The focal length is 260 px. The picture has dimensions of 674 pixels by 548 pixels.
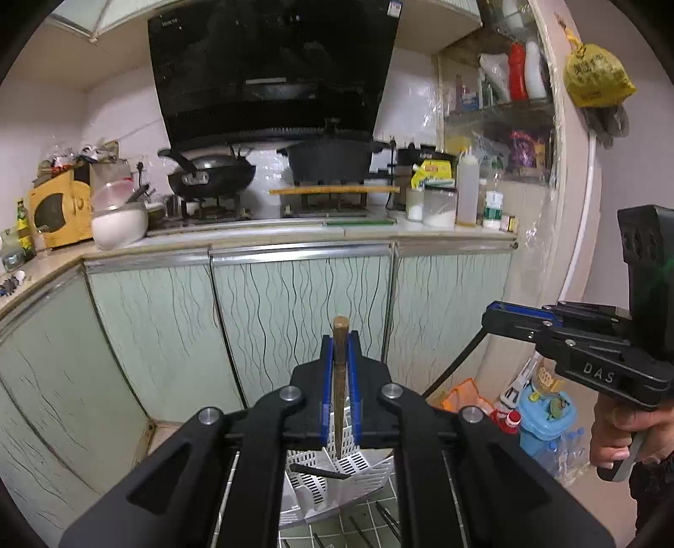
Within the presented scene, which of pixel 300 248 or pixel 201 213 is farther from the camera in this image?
pixel 201 213

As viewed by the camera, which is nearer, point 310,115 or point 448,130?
point 310,115

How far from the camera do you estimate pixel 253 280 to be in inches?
23.63

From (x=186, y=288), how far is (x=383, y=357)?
1.915ft

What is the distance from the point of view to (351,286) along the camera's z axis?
648mm

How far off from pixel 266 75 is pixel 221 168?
416 mm

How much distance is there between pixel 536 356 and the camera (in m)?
0.64

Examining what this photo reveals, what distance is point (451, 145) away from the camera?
1.01 m

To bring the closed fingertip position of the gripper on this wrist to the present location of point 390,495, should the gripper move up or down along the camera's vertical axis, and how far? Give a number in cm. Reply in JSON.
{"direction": "down", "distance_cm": 31.9}

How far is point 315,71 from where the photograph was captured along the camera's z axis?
0.71 meters

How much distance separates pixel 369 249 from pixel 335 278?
0.11 m

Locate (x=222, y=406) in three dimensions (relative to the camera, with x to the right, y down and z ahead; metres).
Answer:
(-0.391, 0.426, 0.740)

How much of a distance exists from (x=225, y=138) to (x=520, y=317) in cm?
113.8

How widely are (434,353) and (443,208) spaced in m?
0.45

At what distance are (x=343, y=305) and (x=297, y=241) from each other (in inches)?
8.03

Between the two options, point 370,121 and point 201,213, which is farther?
point 370,121

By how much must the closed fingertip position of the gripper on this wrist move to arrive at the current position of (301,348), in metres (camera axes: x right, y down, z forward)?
(-0.099, 0.151, 0.565)

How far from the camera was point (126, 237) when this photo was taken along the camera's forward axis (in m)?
0.51

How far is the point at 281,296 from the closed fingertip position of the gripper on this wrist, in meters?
0.52

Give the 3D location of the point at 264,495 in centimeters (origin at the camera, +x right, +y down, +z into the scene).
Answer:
(-1.5, 4.4, 3.9)

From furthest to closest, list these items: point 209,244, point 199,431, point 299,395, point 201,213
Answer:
point 201,213 > point 209,244 > point 299,395 > point 199,431

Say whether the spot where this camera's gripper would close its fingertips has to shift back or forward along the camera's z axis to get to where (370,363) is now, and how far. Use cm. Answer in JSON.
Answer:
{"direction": "back", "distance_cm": 3.6}

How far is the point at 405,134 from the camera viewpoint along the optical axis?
3.426ft

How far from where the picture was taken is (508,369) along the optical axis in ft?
2.39

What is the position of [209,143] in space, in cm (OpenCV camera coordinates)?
(-54.0, -57.9, 88.8)

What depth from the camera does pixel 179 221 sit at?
70.7cm

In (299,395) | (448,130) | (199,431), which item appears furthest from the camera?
(448,130)
